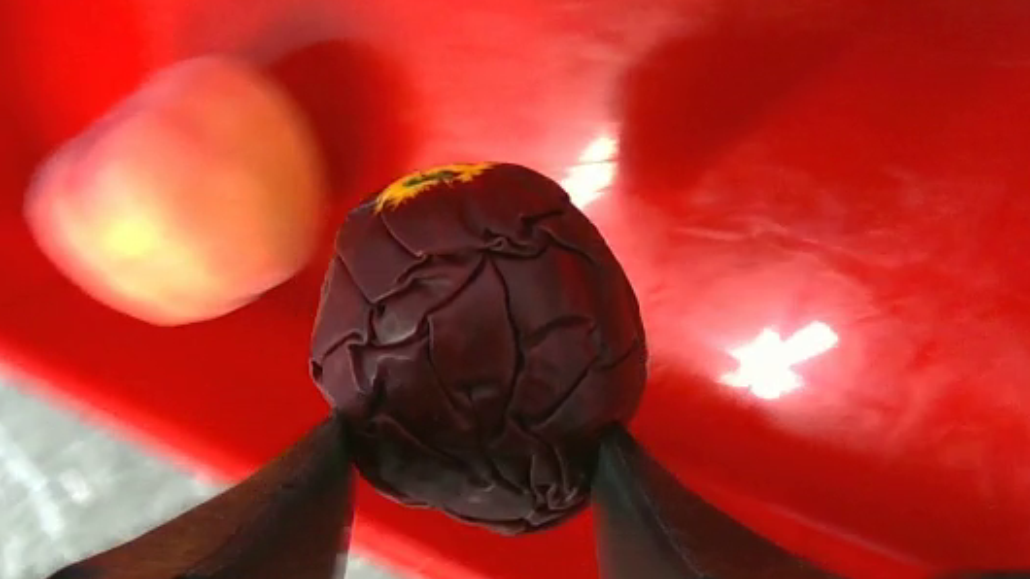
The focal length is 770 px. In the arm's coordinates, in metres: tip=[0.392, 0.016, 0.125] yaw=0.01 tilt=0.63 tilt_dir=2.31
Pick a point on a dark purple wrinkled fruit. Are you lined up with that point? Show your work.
Dark purple wrinkled fruit: pixel (479, 346)
Spot straight below the gripper: (471, 438)
Offset right in the image ≈ 0.008 m
Offset up in the image ≈ 0.026 m
Image right, in the arm's axes = (cos(yaw), sin(yaw)) = (cos(0.01), sin(0.01)) = (1.000, 0.010)
Image up, in the arm's axes = (-sin(yaw), cos(yaw)) = (-0.010, 1.000)
Move = offset right × image right + offset up × image up = 0.008 × (1.000, 0.010) + 0.026 × (-0.010, 1.000) = (0.008, 0.026) m
Target = tip + move = (0.392, 0.016) + (0.008, 0.026) = (0.400, 0.042) m
Length of the move = √(0.008² + 0.026²) = 0.027 m
Lined up (within 0.02 m)? 0.027 ≥ 0.02, so no
